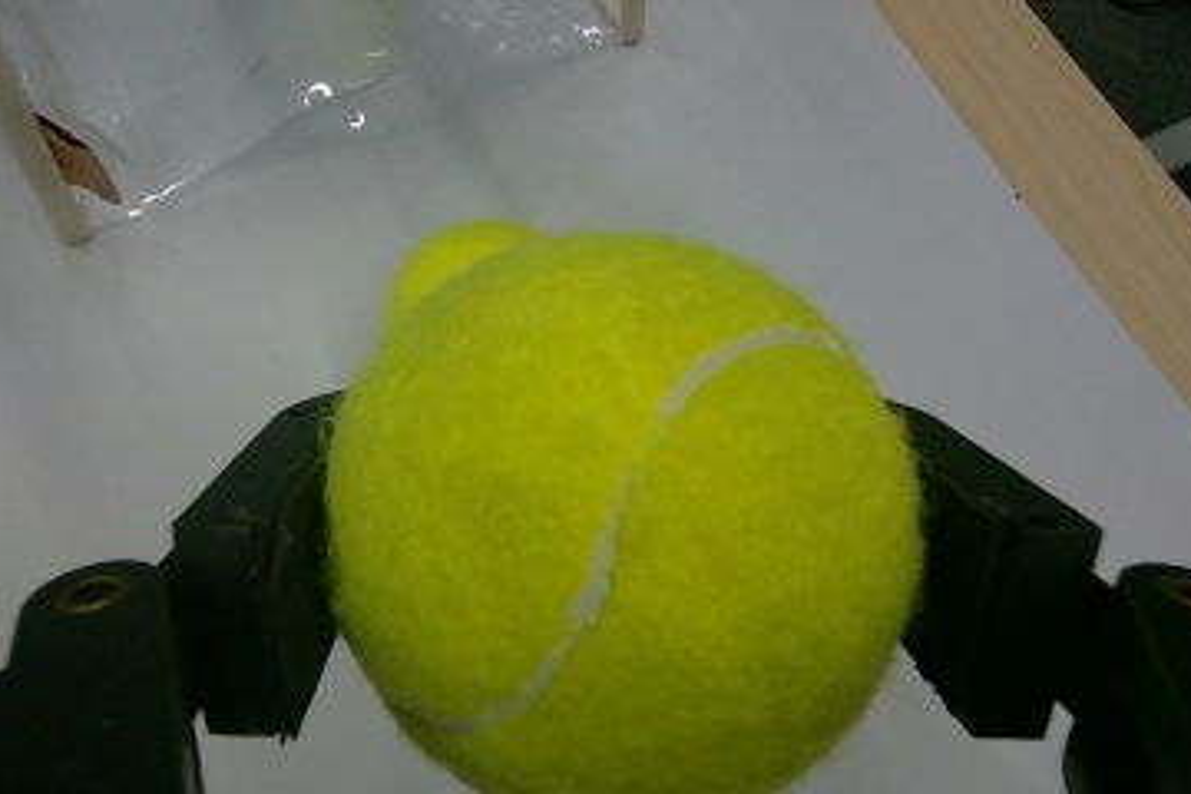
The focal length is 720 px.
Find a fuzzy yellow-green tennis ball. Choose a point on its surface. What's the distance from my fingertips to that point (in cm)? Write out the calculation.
Where the fingertips would meet: at (594, 451), depth ≈ 11.2 cm
Fuzzy yellow-green tennis ball: at (623, 494), depth ≈ 6.1 cm
Ahead = object depth - fingertip depth = 6.1 - 11.2 = -5.1 cm
Right of the fingertips ≈ -0.2 cm
Down from the fingertips ≈ 0.0 cm
Straight-line distance = sqrt(ahead^2 + right^2 + down^2) = sqrt((-5.1)^2 + (-0.2)^2 + 0.0^2) = 5.1 cm
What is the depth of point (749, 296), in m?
0.07
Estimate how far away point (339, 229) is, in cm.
26.8
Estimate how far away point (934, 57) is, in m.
0.34
